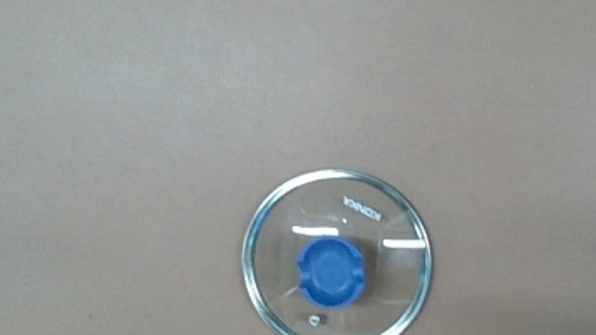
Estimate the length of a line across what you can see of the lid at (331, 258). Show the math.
Actual size ~ 17.5 cm
Edges: (251, 218), (422, 304)
Size in the image = sqrt((422 - 251)**2 + (304 - 218)**2) = 191 px
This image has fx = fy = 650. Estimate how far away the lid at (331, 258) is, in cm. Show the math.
Depth = focal length * actual size / size in the image = 650 * 17.5 / 191 = 59.6 cm
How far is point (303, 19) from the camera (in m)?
0.578
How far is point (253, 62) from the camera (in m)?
0.583
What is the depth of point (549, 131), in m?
0.579
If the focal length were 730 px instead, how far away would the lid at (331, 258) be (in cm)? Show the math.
Depth = focal length * actual size / size in the image = 730 * 17.5 / 191 = 66.9 cm
